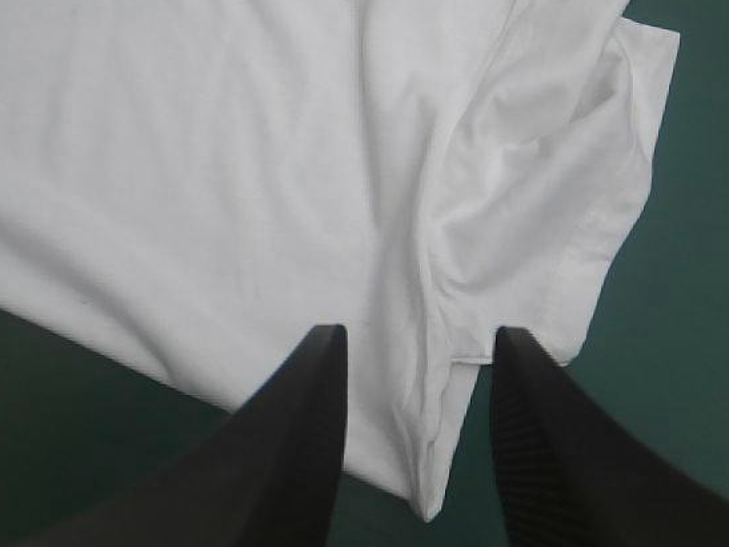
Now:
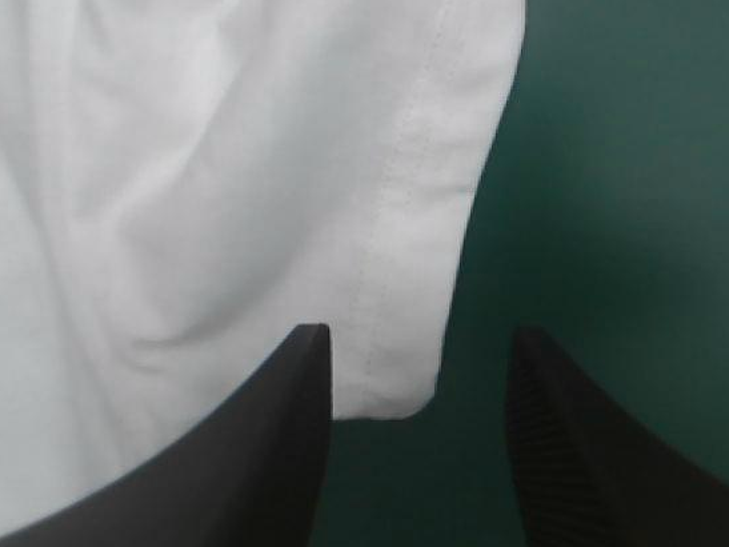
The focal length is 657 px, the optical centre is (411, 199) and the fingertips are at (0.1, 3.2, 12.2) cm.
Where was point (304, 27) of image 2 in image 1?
[566, 160]
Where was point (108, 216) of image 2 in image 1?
[440, 222]
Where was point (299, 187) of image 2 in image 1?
[532, 233]
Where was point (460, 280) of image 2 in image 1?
[597, 302]
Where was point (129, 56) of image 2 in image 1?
[478, 152]
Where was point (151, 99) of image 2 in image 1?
[479, 174]
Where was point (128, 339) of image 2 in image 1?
[445, 277]
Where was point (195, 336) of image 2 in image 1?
[470, 288]
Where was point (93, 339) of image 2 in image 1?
[426, 273]
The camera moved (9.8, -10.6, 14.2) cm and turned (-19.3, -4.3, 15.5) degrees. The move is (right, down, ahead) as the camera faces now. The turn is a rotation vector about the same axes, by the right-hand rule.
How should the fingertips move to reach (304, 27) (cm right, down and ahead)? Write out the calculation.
Same point in image 1: (566, 160)
Lens distortion: small
Without the rotation = (566, 160) rotated by (19.3, 4.3, -15.5) degrees = (586, -131)
Disparity in x = 586 - 304 = 282 px
Pixels from centre = 586 - 411 = 175 px
Depth = (focal length · move right - pixels from centre · move ahead) / disparity = (657 · 9.8 - 175 · 14.2) / 282 = (6438.6 - 2485) / 282 = 3953.6 / 282 = 14.0 cm
Right of the camera = (x - centre x) · depth / focal length = (304 - 411) · 14.0 / 657 = -2.3 cm
Down from the camera = (y - centre y) · depth / focal length = (27 - 199) · 14.0 / 657 = -3.7 cm
Offset = (right, down, depth) - fingertips = (-2.3, -3.7, 14.0) - (0.1, 3.2, 12.2) = (-2.4, -6.9, 1.8) cm
Between the fingers? no
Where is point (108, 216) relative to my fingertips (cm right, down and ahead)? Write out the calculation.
Same point in image 1: (440, 222)
Lens distortion: small
Without the rotation = (440, 222) rotated by (19.3, 4.3, -15.5) degrees = (466, -20)
Disparity in x = 466 - 108 = 358 px
Pixels from centre = 466 - 411 = 55 px
Depth = (focal length · move right - pixels from centre · move ahead) / disparity = (657 · 9.8 - 55 · 14.2) / 358 = (6438.6 - 781) / 358 = 5657.6 / 358 = 15.8 cm
Right of the camera = (x - centre x) · depth / focal length = (108 - 411) · 15.8 / 657 = -7.3 cm
Down from the camera = (y - centre y) · depth / focal length = (216 - 199) · 15.8 / 657 = 0.4 cm
Offset = (right, down, depth) - fingertips = (-7.3, 0.4, 15.8) - (0.1, 3.2, 12.2) = (-7.4, -2.8, 3.6) cm
Between the fingers? no
